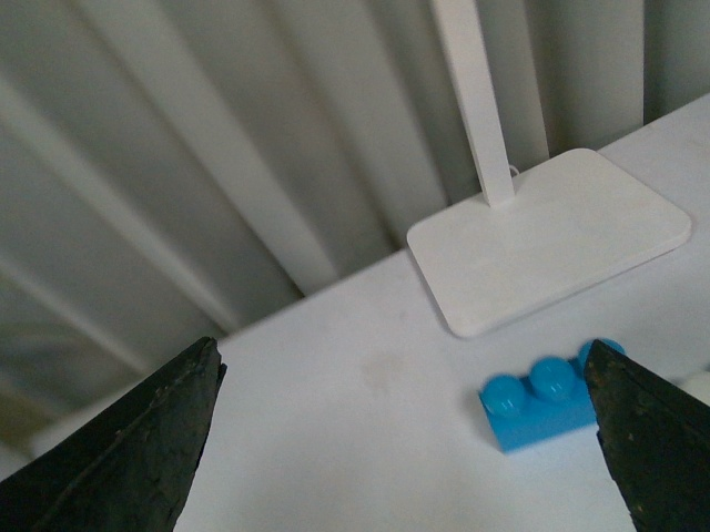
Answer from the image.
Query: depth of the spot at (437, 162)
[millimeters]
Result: 557
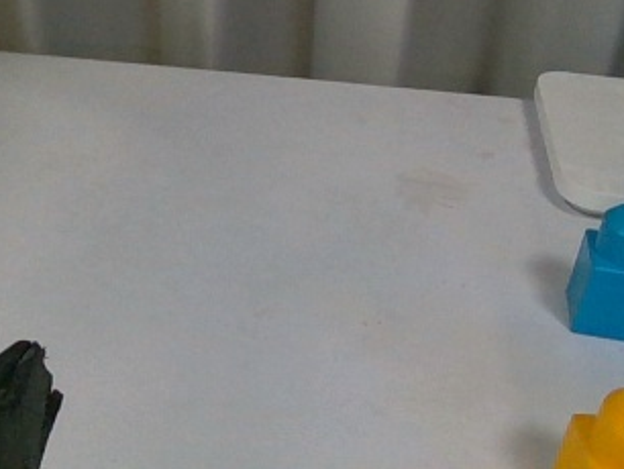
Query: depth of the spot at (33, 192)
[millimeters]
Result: 470
